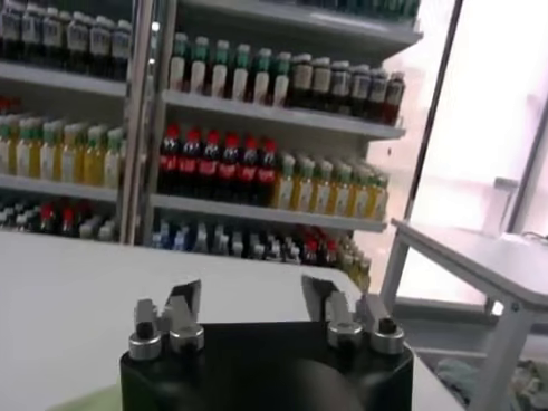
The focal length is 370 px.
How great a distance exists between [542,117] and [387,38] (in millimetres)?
1257

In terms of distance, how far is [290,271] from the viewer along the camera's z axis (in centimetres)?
62.2

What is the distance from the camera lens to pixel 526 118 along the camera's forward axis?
2060 mm

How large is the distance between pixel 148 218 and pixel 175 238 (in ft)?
0.419

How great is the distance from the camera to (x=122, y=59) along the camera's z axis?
120.2cm

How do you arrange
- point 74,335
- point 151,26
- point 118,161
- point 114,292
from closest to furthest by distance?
point 74,335, point 114,292, point 151,26, point 118,161

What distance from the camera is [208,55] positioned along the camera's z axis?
1.254 meters

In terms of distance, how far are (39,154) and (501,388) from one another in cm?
143.7

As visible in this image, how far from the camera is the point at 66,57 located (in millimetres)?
1182

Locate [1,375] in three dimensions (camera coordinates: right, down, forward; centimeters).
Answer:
(-22.0, 13.8, 27.9)

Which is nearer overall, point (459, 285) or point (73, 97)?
point (73, 97)

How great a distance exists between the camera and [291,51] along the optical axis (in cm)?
155.1

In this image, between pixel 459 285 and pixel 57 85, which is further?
pixel 459 285

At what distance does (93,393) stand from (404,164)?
1766 mm

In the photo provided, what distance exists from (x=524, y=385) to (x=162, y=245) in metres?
1.276

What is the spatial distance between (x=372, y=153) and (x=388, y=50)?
0.447 m

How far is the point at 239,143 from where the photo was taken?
1461mm

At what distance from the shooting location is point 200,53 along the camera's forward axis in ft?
4.075

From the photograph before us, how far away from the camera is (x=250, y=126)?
159.0cm

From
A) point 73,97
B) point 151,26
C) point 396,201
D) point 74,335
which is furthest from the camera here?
point 396,201

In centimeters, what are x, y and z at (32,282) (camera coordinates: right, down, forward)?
(-29.8, 9.4, 43.2)

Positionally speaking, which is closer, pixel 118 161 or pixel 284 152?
pixel 118 161

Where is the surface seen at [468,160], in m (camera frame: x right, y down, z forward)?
(1.033, -0.241, 2.057)
